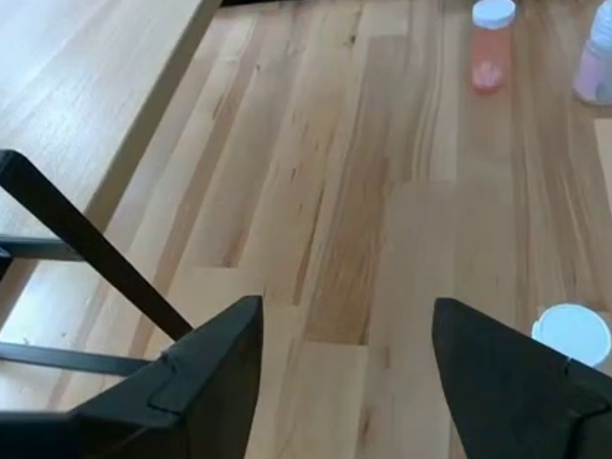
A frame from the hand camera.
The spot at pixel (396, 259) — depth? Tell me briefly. Roughly 11.2 inches from the viewpoint.
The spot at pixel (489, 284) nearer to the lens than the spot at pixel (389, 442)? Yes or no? No
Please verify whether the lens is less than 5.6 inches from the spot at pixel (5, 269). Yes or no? No
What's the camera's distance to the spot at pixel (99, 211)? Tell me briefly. Estimated at 6.3 inches.
